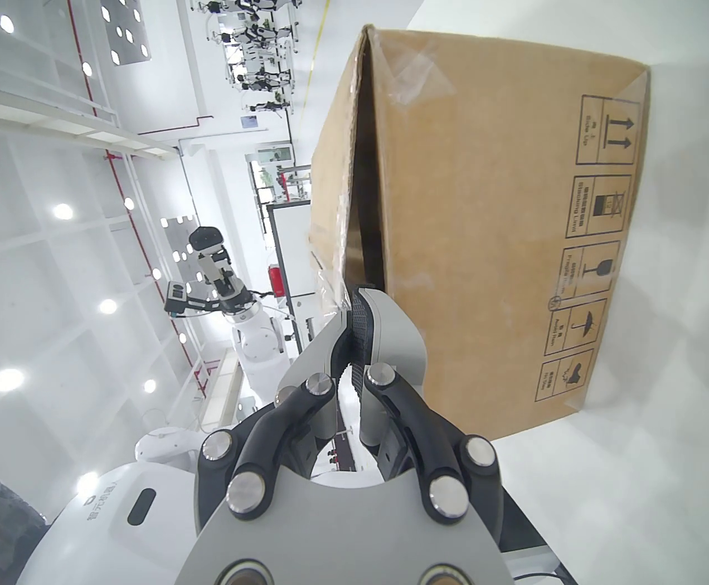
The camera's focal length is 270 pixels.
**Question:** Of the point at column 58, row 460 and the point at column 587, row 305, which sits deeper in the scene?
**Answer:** point at column 58, row 460

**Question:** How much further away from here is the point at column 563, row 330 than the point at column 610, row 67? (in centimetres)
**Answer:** 5.0

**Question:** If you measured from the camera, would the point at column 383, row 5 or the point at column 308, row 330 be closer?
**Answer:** point at column 308, row 330

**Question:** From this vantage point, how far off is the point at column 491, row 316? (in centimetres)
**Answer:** 16.5

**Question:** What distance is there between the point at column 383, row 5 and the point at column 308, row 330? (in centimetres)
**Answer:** 211.6

